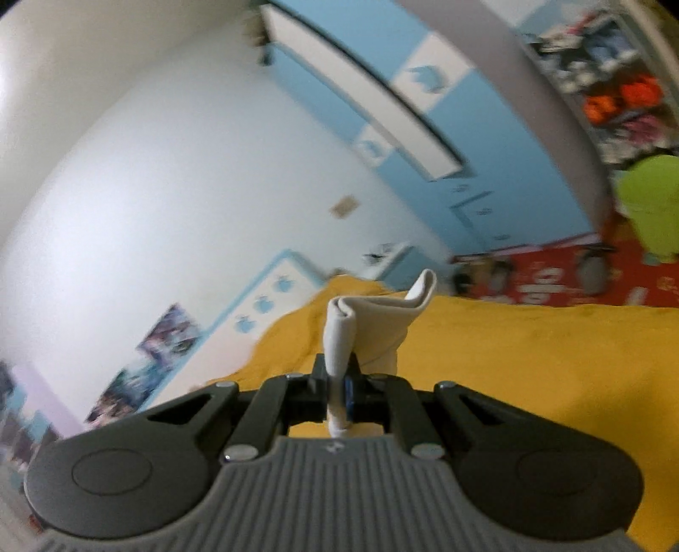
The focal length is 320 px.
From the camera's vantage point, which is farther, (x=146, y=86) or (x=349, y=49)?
(x=146, y=86)

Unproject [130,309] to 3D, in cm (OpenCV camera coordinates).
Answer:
(-138.0, 16.2, 180.5)

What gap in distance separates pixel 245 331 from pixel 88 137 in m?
1.97

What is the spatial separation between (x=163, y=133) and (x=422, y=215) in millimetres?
1928

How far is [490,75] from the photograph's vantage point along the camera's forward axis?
955 mm

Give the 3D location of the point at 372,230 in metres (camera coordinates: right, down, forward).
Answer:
(0.230, -0.353, 2.026)

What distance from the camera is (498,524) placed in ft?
0.12

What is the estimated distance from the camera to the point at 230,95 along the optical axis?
1.88 m

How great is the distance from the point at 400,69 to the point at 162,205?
1651 mm

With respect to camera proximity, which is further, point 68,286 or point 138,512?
point 68,286

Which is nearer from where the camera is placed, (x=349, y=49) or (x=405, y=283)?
(x=349, y=49)

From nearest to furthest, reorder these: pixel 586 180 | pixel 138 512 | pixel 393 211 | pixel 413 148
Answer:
pixel 138 512
pixel 586 180
pixel 413 148
pixel 393 211

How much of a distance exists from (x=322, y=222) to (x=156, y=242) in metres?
1.11

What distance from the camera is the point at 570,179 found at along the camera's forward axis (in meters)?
1.07

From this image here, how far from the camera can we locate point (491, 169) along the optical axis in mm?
1333

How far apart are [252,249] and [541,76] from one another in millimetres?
1898

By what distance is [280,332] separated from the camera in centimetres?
152.3

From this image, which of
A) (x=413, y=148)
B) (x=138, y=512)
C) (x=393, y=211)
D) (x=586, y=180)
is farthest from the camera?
(x=393, y=211)

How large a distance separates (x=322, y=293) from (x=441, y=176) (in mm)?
919

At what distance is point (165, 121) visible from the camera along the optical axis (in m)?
1.81

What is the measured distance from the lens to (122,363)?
5.852 feet

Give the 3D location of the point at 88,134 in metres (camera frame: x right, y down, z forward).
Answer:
(-1.932, -1.169, 1.686)

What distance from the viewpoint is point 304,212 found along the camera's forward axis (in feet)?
6.49
